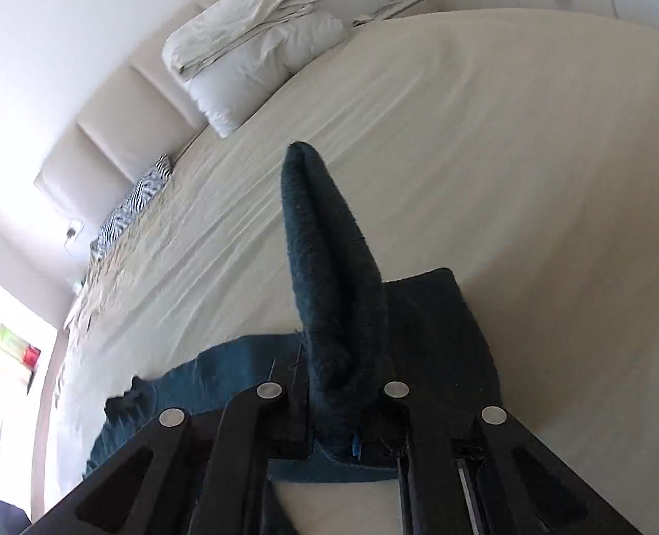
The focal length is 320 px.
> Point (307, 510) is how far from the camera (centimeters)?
Approximately 18.0 cm
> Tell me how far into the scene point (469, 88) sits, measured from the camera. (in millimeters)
Approximately 331 mm
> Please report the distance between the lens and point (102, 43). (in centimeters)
Approximately 108.3 cm
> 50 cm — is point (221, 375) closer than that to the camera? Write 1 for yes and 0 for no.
1
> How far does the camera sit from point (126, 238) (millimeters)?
Approximately 1156 mm
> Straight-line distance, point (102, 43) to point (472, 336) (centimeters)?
Approximately 203.1 cm
